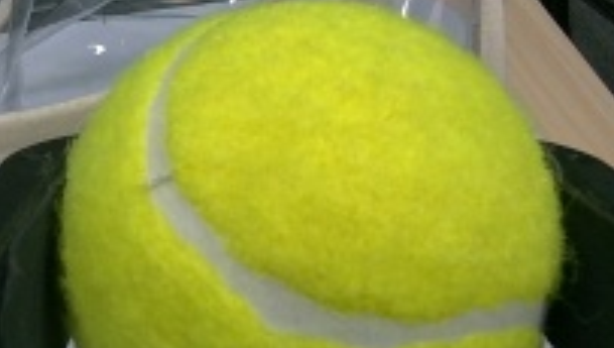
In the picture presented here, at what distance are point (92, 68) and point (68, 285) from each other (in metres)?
0.331

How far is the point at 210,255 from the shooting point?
0.221 ft

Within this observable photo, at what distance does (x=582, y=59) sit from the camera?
0.511 metres

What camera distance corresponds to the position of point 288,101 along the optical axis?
7.4cm

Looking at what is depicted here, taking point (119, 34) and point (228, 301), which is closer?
point (228, 301)

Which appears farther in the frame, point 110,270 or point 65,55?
point 65,55

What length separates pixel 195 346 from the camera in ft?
0.222

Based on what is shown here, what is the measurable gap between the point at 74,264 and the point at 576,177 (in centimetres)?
6.6

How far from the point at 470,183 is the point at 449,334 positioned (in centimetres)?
1.6

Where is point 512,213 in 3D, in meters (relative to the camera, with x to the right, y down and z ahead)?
(0.023, 0.004, 0.077)

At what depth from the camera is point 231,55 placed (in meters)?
0.079

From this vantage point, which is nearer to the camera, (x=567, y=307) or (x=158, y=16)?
(x=567, y=307)

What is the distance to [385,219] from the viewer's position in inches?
2.71

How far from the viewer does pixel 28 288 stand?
0.071 meters

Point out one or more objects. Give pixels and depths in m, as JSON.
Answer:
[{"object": "tennis ball", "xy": [313, 246], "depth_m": 0.067}]

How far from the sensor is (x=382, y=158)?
71 millimetres

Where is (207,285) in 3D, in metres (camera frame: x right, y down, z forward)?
(-0.010, 0.011, 0.067)
